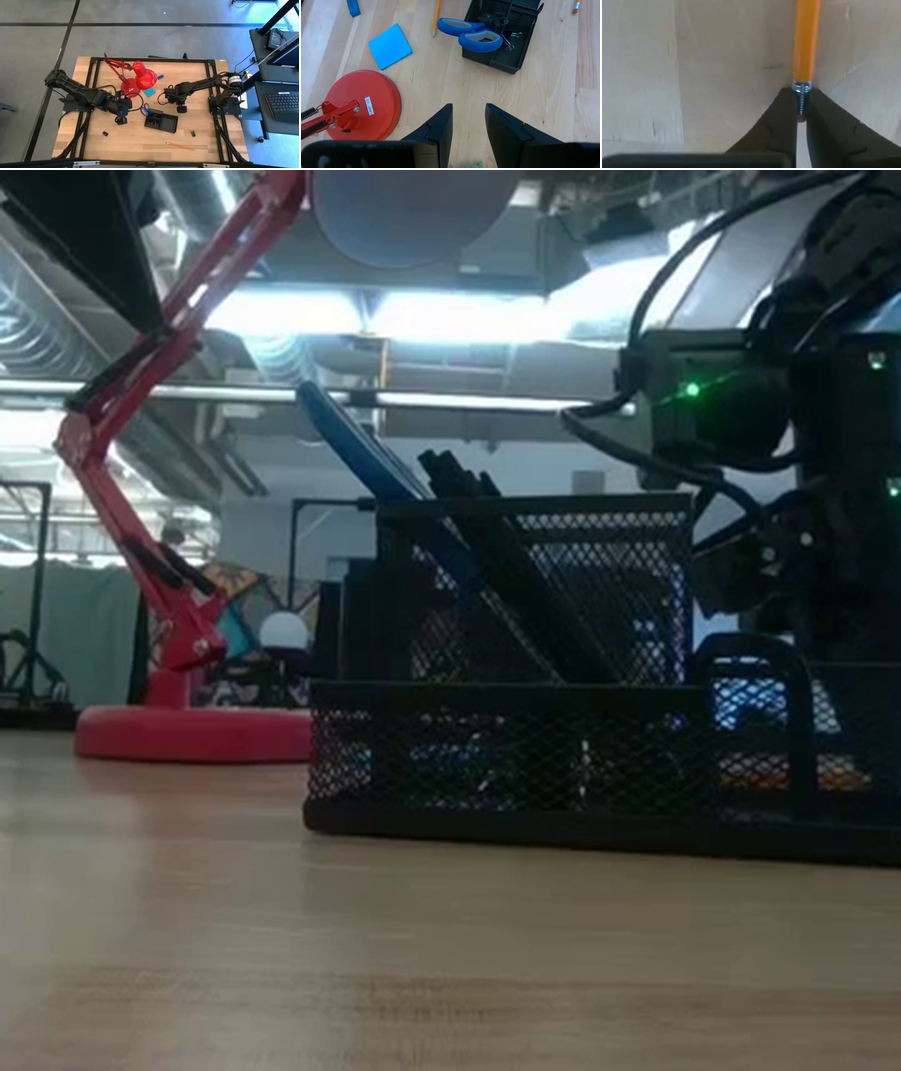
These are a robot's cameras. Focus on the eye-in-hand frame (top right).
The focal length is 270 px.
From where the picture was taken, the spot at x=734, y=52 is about 4 in away.
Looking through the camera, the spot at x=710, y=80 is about 4 in away.
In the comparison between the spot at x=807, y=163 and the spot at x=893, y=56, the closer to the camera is the spot at x=893, y=56.
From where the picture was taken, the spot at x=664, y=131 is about 4 in away.
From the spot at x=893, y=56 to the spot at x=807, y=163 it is 2 in.
